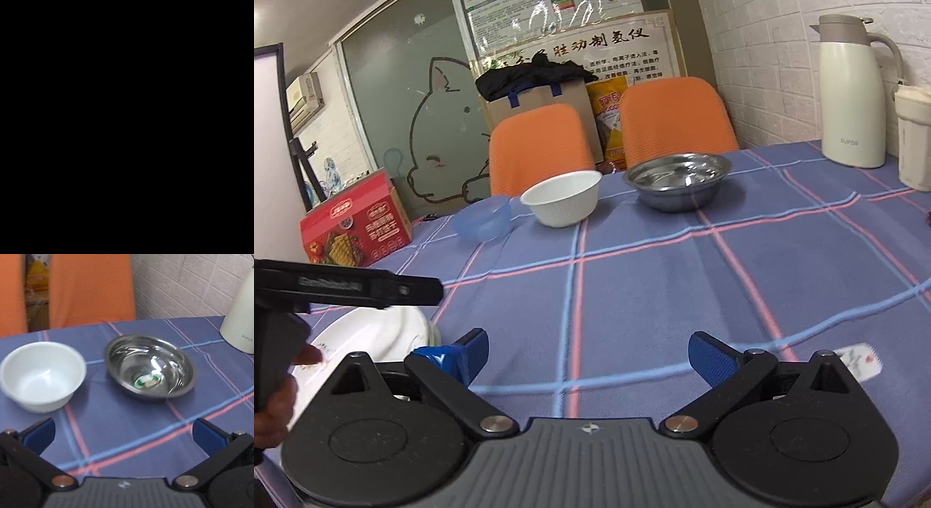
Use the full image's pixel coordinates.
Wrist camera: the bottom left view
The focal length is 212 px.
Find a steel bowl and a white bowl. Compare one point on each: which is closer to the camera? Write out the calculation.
Steel bowl: at (149, 369), depth ~ 34.3 cm
White bowl: at (41, 375), depth ~ 29.8 cm
Depths: 29.8 < 34.3
Answer: white bowl
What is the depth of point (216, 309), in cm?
68.5
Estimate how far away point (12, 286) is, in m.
0.62
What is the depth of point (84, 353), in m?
0.36
